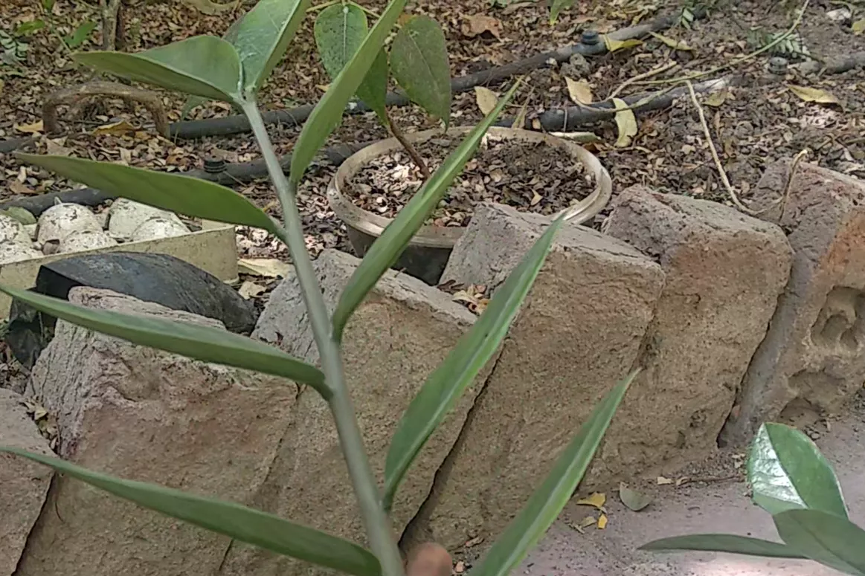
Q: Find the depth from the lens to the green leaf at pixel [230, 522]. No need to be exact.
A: about 377 millimeters
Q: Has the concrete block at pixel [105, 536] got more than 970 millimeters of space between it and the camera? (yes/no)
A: no
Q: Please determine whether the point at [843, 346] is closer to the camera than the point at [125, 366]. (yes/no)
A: no
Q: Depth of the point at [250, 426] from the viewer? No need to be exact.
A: about 695 millimeters
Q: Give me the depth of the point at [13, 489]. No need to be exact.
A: about 649 millimeters
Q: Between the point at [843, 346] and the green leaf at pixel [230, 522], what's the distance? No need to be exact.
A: about 588 millimeters
